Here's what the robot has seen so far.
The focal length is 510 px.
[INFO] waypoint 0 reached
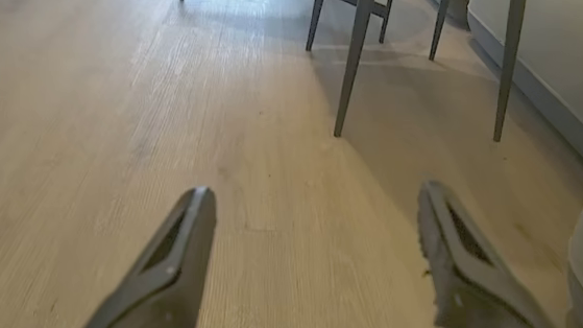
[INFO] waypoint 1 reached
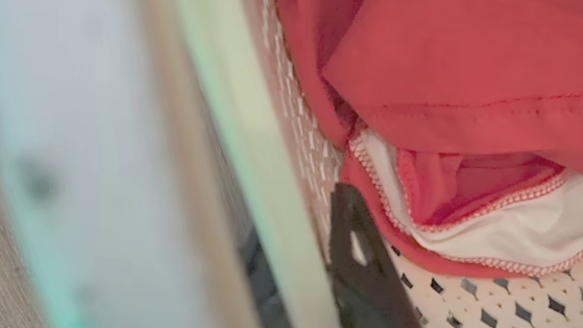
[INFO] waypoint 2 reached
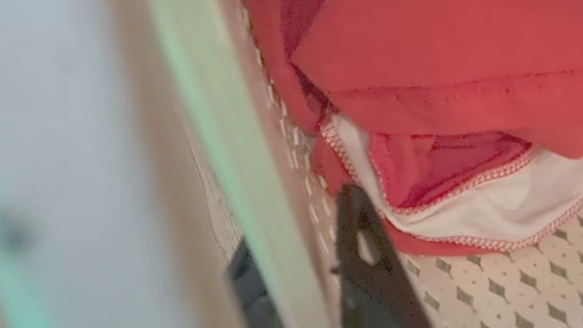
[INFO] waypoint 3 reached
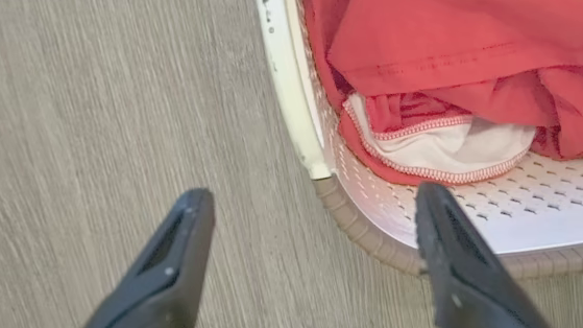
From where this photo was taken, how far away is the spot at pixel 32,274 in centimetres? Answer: 37.3cm
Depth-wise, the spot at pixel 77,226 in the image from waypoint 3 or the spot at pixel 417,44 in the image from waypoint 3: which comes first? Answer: The spot at pixel 417,44 in the image from waypoint 3
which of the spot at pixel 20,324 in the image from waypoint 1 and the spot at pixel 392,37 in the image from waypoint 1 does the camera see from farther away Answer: The spot at pixel 20,324 in the image from waypoint 1
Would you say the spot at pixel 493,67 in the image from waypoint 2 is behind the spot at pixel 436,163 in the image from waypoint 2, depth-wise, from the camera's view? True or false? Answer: False
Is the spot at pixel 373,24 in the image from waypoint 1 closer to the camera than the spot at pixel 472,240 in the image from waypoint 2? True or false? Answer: True
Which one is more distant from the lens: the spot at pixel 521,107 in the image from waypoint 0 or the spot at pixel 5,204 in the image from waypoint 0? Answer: The spot at pixel 521,107 in the image from waypoint 0
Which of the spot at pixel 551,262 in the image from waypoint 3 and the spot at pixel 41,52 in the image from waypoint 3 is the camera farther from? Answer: The spot at pixel 41,52 in the image from waypoint 3
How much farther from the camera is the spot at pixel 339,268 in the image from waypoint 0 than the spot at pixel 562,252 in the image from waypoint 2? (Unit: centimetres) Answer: 64.1cm
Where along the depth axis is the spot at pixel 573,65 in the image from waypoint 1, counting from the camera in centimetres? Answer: 12.9cm
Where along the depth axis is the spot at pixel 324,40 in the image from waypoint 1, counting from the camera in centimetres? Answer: 14.4cm
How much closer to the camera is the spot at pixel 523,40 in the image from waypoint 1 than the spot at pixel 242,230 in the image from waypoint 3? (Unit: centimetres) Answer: 23.9cm
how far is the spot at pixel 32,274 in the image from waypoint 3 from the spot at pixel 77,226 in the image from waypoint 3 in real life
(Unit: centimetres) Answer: 4.9cm
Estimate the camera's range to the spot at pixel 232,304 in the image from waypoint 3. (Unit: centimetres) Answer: 37.7cm
